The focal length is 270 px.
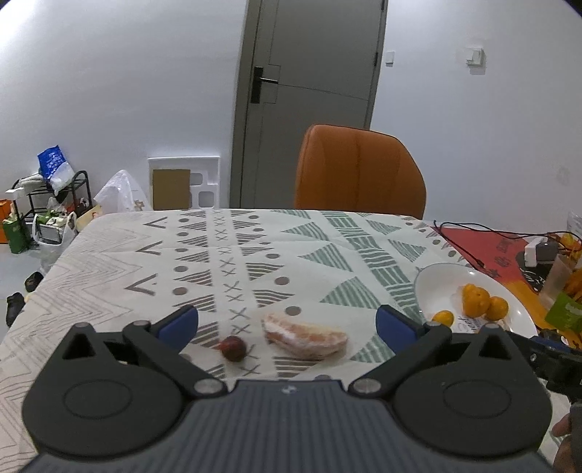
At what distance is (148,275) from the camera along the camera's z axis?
0.297 meters

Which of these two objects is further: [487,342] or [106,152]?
[106,152]

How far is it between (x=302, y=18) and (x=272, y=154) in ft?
2.892

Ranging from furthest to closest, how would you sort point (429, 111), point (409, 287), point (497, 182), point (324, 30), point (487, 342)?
point (324, 30)
point (429, 111)
point (497, 182)
point (409, 287)
point (487, 342)

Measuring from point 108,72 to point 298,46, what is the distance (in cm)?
112.3

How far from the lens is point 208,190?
61.55 inches

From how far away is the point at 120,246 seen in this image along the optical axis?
0.342 meters

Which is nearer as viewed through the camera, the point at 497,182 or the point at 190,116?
the point at 497,182

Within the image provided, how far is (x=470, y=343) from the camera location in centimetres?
7.5

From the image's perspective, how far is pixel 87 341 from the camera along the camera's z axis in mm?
69

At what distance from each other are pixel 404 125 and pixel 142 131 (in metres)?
1.469

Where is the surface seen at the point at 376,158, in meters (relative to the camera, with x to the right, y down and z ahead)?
(0.269, -0.260, 0.774)

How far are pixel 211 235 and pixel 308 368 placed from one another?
0.828 feet

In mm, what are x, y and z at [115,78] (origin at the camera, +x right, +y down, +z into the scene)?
(-997, -943, 1099)

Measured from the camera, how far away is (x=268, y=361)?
0.227m

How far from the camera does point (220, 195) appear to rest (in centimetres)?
161.5

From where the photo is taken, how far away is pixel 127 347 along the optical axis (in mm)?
77
